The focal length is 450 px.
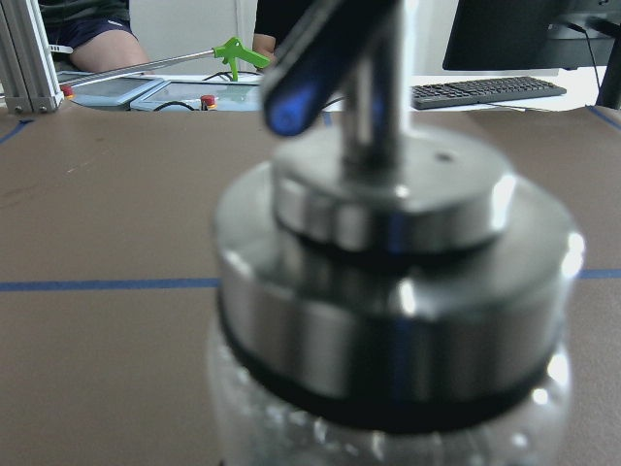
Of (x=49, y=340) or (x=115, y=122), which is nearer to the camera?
(x=49, y=340)

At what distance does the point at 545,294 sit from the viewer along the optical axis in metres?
0.297

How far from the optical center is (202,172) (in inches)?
18.66

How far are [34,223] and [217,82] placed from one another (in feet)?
2.641

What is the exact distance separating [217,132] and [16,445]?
434 mm

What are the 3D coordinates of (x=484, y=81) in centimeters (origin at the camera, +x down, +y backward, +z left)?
(-40.3, -120.0, -46.3)

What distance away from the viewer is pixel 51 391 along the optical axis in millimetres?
234

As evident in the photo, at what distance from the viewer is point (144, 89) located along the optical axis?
1.012 m

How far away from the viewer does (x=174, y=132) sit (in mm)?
575

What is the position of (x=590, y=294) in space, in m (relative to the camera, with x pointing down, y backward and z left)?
(0.044, -0.312, -0.194)

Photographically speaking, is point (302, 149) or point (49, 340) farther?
point (302, 149)

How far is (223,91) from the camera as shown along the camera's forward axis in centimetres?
103.1

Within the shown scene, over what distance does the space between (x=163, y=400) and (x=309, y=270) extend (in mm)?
104

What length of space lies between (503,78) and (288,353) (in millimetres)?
1214

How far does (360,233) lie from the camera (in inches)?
10.62

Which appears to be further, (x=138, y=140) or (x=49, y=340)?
(x=138, y=140)

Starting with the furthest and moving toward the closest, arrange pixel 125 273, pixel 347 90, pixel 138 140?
pixel 138 140 → pixel 125 273 → pixel 347 90

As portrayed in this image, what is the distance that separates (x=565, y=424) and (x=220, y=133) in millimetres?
481

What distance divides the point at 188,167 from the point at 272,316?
11.06 inches

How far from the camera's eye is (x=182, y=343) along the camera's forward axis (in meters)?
0.265

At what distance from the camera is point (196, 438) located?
0.701 feet

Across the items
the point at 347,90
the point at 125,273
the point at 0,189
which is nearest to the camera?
the point at 347,90

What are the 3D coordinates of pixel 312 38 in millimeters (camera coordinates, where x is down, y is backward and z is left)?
(-84, -194, -1)
